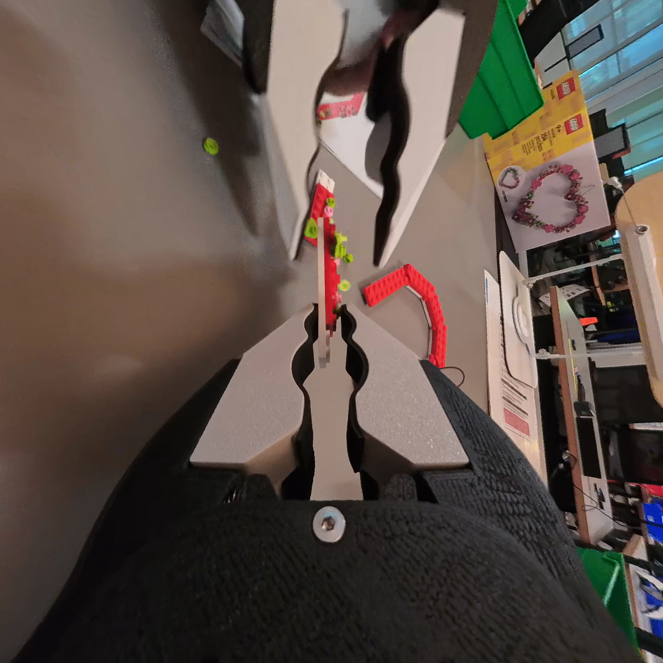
**camera to the lego box seen at [549, 172] distance pls
Give it in mm. Just the number.**
482

**Report the depth value at pixel [3, 74]. Give it in mm. Just the number.**
105

**Give me the depth of pixel [202, 58]. Give it in mm. Just the number.**
162

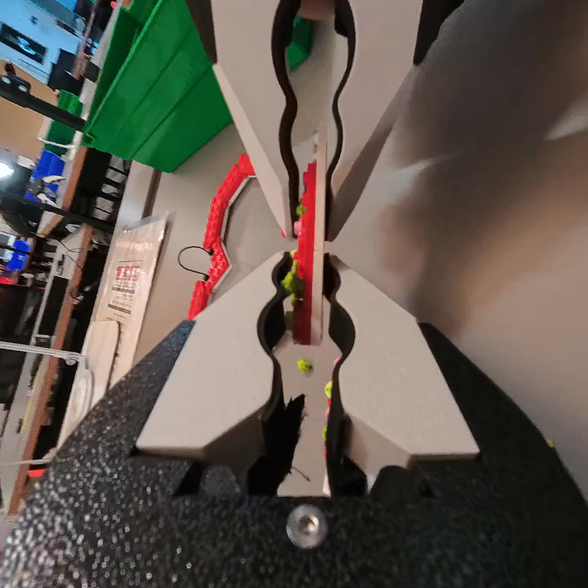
**camera to the paper sheet seen at [131, 271] distance pls
Give it in mm. Just the number.**
477

**Report the depth value at the table seen at [555, 280]. Give it in mm. Just the number.**
116

**Give me the depth of pixel [445, 349]. Give it in mm. Just the number.**
86

